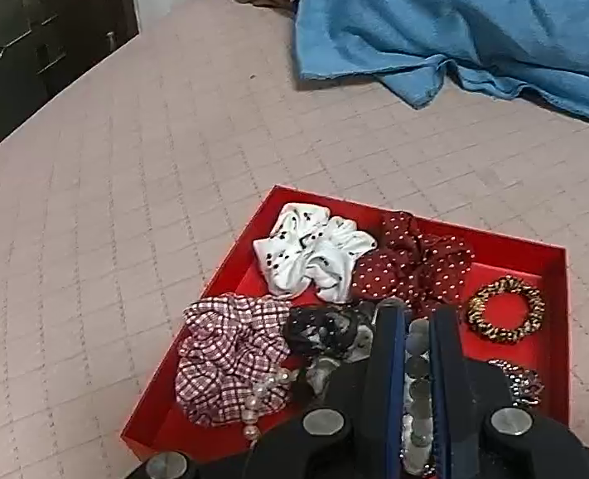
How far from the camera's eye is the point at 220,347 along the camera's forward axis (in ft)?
0.954

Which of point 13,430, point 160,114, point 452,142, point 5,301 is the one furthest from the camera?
point 160,114

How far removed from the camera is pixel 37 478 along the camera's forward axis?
278 millimetres

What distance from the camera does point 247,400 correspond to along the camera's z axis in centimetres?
29.0

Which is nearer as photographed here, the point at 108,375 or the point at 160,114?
the point at 108,375

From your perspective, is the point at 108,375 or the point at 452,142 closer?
the point at 108,375

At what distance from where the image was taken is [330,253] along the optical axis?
0.336 metres

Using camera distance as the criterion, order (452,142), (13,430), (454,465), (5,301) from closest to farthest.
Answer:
(454,465) → (13,430) → (5,301) → (452,142)

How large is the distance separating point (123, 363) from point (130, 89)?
41.7 centimetres

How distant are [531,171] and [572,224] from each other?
83mm

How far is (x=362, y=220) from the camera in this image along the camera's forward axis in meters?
0.396

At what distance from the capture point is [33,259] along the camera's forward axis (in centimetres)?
41.7

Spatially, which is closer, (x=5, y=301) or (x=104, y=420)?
(x=104, y=420)

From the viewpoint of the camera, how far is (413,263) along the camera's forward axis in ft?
1.173

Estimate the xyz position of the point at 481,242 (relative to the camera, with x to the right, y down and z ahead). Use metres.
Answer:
(0.142, 0.003, 0.369)

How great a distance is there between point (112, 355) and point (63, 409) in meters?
0.055

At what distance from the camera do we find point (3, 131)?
91.4cm

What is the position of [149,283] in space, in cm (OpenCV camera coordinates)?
(-11.6, 3.5, 39.2)

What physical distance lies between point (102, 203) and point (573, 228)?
44.0 cm

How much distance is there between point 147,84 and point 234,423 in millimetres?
482

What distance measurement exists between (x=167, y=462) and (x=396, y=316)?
0.062 meters

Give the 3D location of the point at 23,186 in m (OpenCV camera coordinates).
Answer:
(-0.302, -0.049, 0.501)

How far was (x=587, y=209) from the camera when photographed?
422 millimetres
